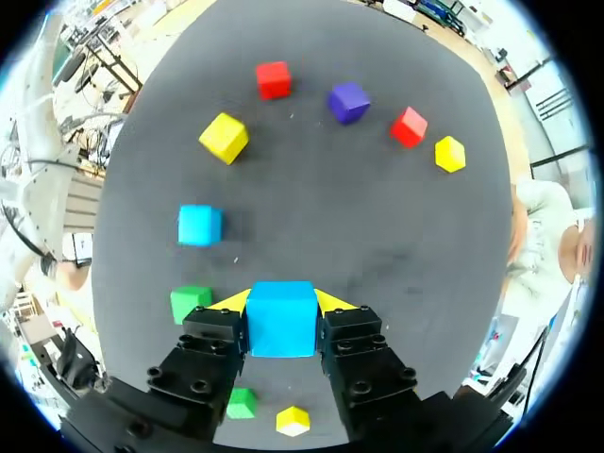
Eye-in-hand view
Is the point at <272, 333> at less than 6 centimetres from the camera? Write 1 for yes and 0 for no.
0
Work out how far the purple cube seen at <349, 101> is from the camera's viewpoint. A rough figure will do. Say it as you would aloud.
Sixteen centimetres.
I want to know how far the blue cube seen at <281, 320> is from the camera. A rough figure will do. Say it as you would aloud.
Eight centimetres.
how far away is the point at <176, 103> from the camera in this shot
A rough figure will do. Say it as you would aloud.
Nineteen centimetres.
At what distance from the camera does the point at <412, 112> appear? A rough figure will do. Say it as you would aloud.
Sixteen centimetres.
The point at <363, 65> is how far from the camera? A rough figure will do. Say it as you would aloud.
Twenty centimetres.
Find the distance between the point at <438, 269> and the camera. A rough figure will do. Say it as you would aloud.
Eighteen centimetres.
